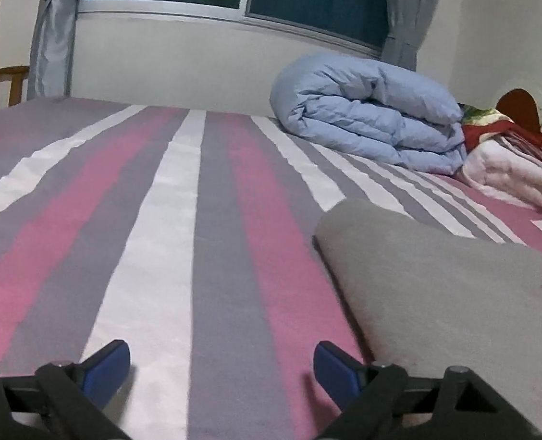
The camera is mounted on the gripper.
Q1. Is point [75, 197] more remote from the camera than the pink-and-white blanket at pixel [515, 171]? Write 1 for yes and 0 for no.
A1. 0

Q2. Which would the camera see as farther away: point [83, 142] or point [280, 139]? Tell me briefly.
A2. I'd go with point [280, 139].

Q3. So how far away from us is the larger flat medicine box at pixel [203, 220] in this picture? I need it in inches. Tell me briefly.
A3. I can't find the larger flat medicine box in this picture.

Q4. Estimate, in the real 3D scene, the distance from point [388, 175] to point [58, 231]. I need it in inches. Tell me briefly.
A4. Approximately 24.4 inches.

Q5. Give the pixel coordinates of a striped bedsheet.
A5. [155, 234]

